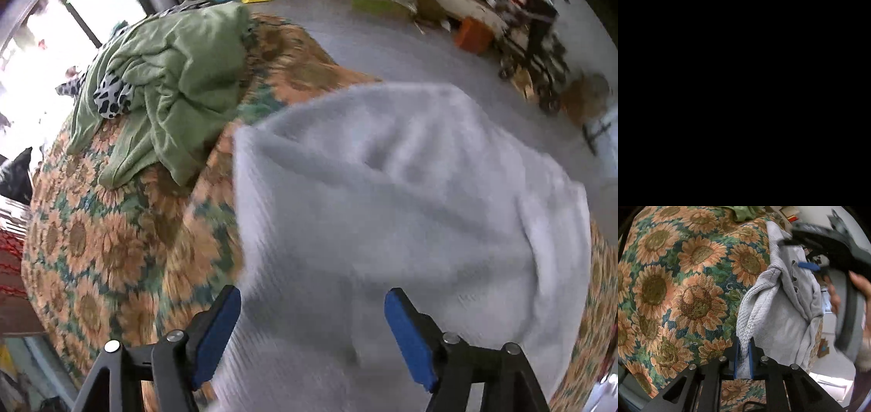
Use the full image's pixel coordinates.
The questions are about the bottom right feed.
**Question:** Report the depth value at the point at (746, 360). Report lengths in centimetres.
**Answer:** About 10.3 cm from the camera.

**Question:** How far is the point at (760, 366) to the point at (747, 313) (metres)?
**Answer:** Approximately 0.071 m.

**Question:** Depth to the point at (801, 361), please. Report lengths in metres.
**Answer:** About 0.228 m from the camera.

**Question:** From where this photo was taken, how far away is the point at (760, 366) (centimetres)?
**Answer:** It's 6.9 cm away.

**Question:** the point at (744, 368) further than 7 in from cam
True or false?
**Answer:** false

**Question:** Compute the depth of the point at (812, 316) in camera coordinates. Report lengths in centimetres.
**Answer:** Roughly 27.6 cm from the viewpoint.

